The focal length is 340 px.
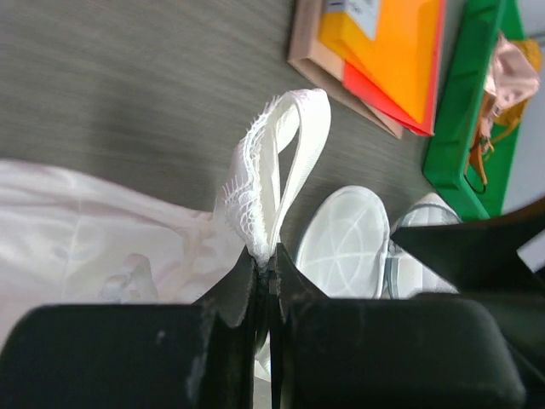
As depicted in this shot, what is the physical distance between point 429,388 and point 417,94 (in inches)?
18.67

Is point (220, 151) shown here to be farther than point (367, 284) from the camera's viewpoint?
No

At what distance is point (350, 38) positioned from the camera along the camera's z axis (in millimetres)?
285

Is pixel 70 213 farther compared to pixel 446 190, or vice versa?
pixel 446 190

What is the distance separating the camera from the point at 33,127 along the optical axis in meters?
0.184

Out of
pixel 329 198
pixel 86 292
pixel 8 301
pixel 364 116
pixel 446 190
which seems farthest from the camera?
pixel 446 190

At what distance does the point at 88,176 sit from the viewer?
0.673 feet

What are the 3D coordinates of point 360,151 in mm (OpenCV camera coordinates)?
(105, -66, 401)

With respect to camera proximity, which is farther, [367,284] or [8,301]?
[367,284]

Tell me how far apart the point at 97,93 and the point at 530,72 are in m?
0.698

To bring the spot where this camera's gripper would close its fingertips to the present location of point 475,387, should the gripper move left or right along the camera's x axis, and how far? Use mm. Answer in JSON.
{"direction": "right", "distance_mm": 21}

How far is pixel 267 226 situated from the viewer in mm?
119

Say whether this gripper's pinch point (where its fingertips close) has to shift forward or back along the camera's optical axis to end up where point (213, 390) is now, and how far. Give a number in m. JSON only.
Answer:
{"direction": "back", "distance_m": 0.114}

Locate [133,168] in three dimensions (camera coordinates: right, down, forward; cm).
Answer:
(-9.4, -2.5, 22.3)

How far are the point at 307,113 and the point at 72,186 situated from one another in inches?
6.20

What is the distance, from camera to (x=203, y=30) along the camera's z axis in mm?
248

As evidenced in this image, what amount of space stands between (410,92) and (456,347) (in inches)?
17.63

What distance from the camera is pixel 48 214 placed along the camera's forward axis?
0.193 metres

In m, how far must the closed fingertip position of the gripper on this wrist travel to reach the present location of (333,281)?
0.245

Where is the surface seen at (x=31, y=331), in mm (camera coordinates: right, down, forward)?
(-23, 12, 31)

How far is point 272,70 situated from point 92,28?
14.7 centimetres

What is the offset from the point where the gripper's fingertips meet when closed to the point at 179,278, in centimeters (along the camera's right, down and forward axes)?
(-6.4, 3.4, 9.1)

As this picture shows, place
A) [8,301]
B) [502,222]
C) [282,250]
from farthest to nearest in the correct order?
[502,222] → [8,301] → [282,250]

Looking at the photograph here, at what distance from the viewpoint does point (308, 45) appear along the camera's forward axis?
0.285 meters

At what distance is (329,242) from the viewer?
1.180ft

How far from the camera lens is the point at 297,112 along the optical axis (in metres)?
0.119

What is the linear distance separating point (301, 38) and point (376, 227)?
23.0cm
